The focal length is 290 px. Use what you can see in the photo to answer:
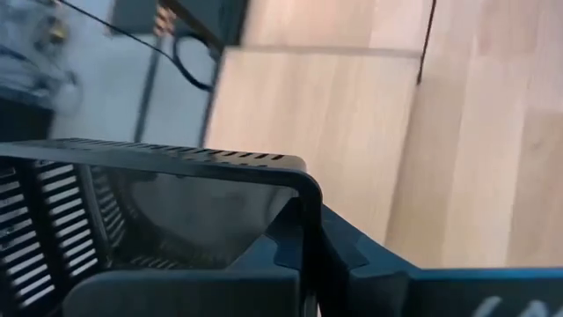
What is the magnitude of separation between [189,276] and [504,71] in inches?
12.02

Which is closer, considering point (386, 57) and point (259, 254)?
point (259, 254)

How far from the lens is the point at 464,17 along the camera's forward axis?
26.0 cm

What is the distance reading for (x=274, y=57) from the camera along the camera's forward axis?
0.895ft

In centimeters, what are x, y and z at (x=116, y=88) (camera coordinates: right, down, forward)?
(-96.1, -41.7, 162.3)

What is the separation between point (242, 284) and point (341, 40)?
1.030 feet

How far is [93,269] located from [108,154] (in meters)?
0.118

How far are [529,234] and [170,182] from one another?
0.272m

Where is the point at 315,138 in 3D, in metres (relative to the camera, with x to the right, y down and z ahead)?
(0.028, -0.020, 0.254)

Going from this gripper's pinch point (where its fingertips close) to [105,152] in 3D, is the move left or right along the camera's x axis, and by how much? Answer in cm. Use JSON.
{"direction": "left", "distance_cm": 7.3}

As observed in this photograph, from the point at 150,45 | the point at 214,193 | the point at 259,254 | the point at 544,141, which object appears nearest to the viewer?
the point at 259,254

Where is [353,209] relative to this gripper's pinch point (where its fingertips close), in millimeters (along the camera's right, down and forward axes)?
(48, 21, 129)

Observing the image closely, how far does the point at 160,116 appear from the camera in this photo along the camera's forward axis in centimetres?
146.6

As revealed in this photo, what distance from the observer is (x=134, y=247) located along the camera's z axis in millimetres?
174

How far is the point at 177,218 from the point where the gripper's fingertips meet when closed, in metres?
0.088

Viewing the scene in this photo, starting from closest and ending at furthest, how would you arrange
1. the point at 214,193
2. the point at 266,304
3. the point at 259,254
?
the point at 266,304, the point at 259,254, the point at 214,193

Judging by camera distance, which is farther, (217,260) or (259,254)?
(217,260)

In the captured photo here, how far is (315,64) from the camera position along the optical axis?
0.256 m

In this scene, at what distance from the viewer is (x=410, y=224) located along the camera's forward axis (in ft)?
0.848

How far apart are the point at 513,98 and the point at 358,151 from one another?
14.0cm

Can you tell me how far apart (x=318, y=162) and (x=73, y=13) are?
235.1cm

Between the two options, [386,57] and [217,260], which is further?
[386,57]

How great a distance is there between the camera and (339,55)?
24.8 cm

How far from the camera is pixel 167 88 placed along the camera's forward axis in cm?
146.7

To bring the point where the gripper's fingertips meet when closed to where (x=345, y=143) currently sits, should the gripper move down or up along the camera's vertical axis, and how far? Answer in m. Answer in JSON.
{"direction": "up", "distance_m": 0.034}

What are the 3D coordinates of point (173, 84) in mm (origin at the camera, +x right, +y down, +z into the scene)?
(-564, -390, 1453)

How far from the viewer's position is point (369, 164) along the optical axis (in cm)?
23.5
